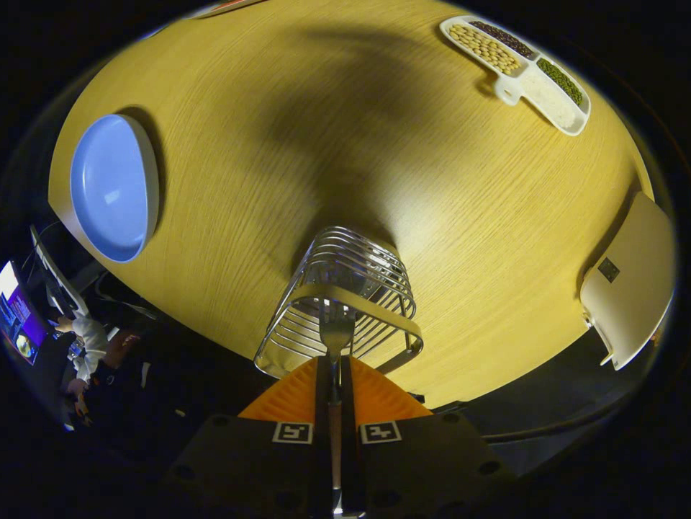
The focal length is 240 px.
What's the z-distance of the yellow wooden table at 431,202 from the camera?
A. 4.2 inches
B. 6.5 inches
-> B
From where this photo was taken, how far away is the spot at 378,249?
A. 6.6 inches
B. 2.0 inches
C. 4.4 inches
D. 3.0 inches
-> A
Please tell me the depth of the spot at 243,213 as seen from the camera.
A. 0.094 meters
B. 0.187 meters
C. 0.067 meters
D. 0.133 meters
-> B
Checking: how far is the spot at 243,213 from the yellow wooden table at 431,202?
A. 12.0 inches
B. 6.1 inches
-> B
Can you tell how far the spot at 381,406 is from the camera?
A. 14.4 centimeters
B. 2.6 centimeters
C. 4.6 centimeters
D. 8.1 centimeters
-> D
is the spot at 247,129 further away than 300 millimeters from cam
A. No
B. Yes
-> A
